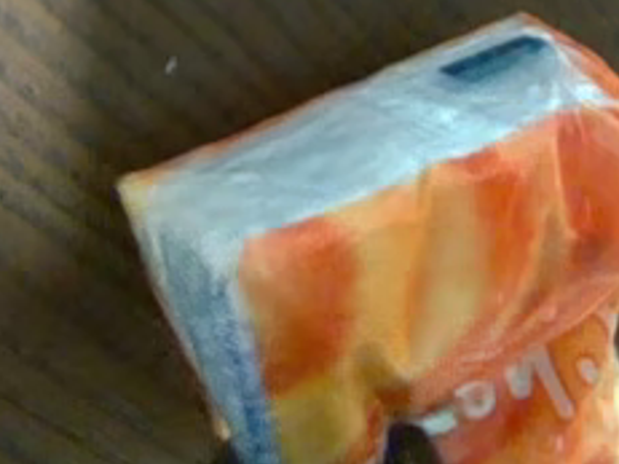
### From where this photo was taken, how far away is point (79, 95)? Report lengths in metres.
In camera coordinates, point (79, 95) has a depth of 0.089 m.

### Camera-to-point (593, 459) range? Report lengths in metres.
Point (593, 459) has a depth from the camera of 0.102 m.

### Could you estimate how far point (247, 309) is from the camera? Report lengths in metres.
From the viewpoint of this photo, point (247, 309) is 0.074 m away.

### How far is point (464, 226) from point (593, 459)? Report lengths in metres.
The segment joining point (464, 226) and point (593, 459) has a length of 0.040 m.

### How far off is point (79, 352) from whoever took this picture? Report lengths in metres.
From the viewpoint of this photo, point (79, 352) is 0.096 m away.

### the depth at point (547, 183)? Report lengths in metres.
Point (547, 183) is at a depth of 0.084 m.

